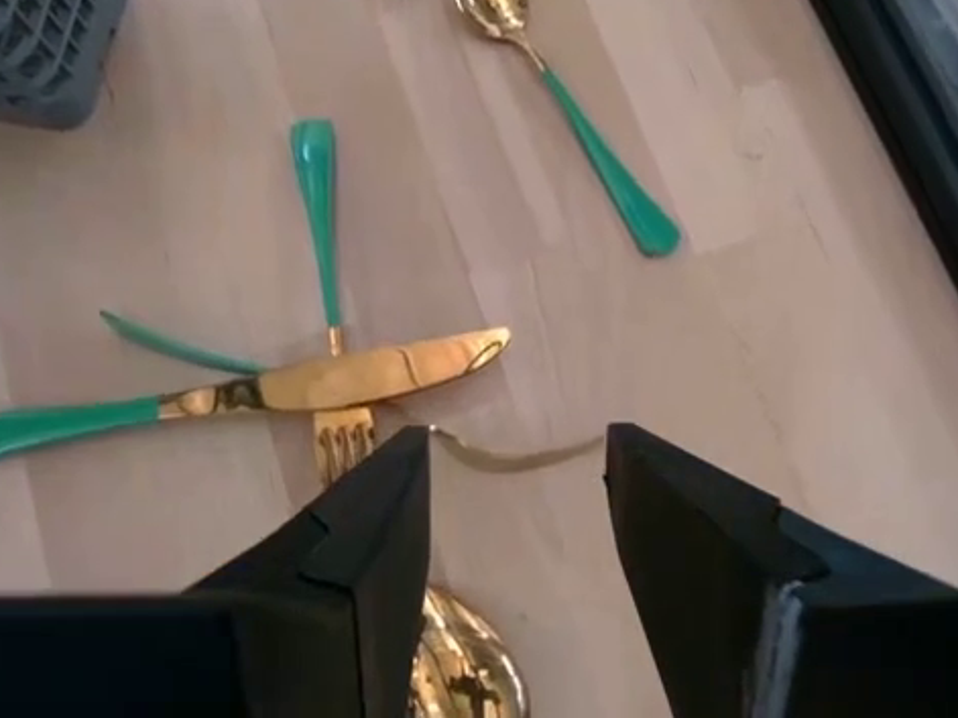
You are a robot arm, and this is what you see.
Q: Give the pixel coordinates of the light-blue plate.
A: No light-blue plate in this image.
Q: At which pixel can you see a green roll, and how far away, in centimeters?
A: Can't see any green roll.
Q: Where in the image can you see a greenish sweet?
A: No greenish sweet in this image.
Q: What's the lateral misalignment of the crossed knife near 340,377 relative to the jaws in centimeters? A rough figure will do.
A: Left by 5 centimeters.
